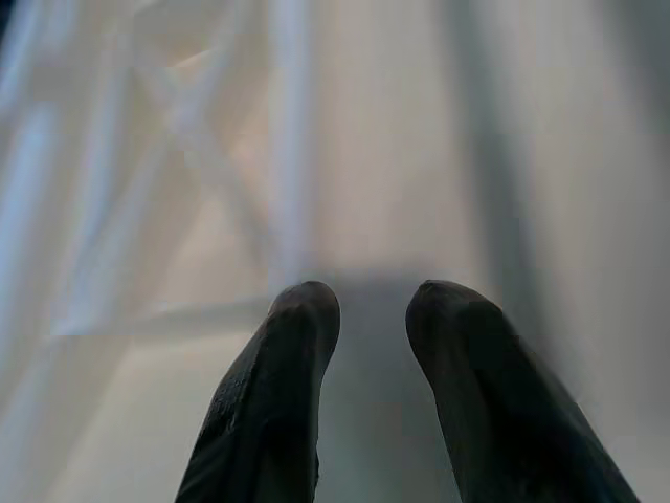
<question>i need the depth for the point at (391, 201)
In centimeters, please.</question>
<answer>About 12.5 cm.</answer>
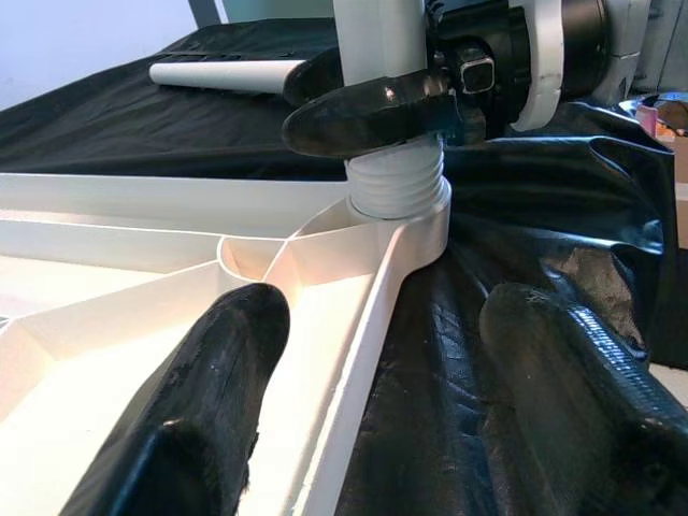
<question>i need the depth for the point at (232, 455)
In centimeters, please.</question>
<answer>About 6.9 cm.</answer>
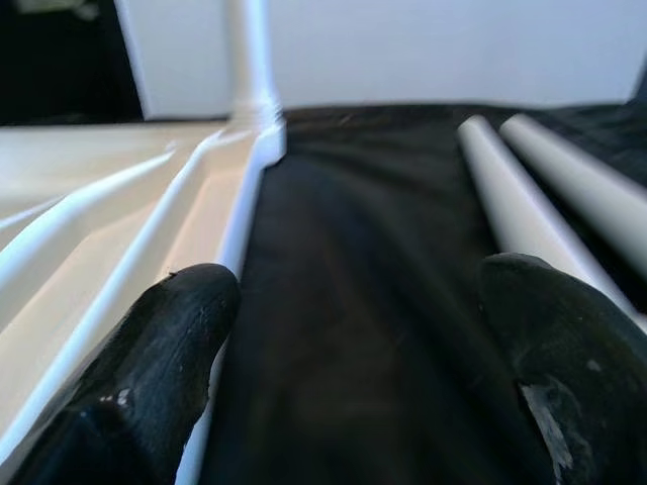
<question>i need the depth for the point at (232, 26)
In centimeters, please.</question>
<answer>About 39.8 cm.</answer>
